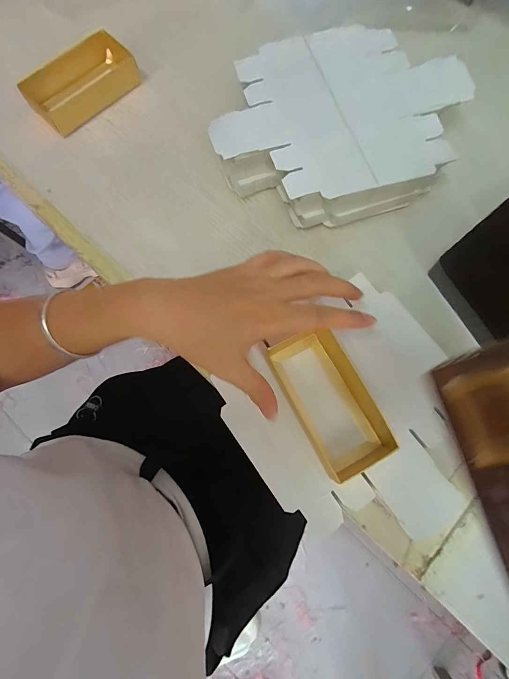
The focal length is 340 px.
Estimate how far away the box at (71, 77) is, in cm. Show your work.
Opposite edges: (35, 113), (126, 48)
True size ~ 12.4 cm
Apparent size = sqrt((126 - 35)**2 + (113 - 48)**2) = 112 px
Distance = focal length * true size / apparent size = 340 * 12.4 / 112 = 37.6 cm
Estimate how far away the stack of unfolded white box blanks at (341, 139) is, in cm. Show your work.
Opposite edges: (208, 127), (443, 127)
True size ~ 24.2 cm
Apparent size = 443 - 208 = 235 px
Distance = focal length * true size / apparent size = 340 * 24.2 / 235 = 35.0 cm
